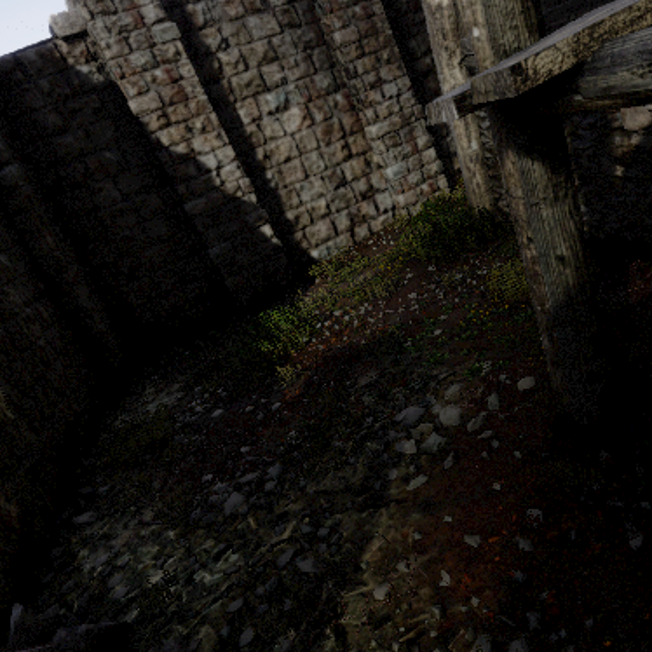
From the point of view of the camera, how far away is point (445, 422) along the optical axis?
16.3 ft

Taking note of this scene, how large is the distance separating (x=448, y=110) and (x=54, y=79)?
9023mm

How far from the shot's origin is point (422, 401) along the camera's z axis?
17.9ft

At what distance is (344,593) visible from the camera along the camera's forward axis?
388 centimetres

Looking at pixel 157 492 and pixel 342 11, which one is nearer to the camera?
pixel 157 492

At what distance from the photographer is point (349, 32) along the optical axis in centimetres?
1087

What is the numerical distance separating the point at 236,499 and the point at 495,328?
3.16 metres

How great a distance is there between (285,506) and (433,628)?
6.33 feet

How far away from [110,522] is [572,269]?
5057 mm

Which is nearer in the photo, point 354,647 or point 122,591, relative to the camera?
point 354,647

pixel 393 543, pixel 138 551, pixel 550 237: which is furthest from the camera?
pixel 138 551

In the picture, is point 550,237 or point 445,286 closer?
point 550,237

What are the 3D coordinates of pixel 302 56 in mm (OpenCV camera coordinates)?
(-455, -5549, 11019)

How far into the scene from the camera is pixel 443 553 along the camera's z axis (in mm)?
3757

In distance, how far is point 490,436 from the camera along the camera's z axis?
4.53 m

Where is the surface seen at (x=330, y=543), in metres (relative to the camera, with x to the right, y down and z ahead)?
(0.06, 1.60, 4.36)

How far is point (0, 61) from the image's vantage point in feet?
30.2

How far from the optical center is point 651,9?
2.32m

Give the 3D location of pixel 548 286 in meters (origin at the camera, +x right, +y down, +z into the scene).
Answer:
(1.49, -0.27, 3.60)

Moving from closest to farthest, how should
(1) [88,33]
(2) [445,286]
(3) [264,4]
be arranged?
(2) [445,286] < (1) [88,33] < (3) [264,4]

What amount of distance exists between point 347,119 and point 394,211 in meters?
2.34

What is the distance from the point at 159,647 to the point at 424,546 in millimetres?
1971

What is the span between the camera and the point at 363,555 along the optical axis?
4.09 meters
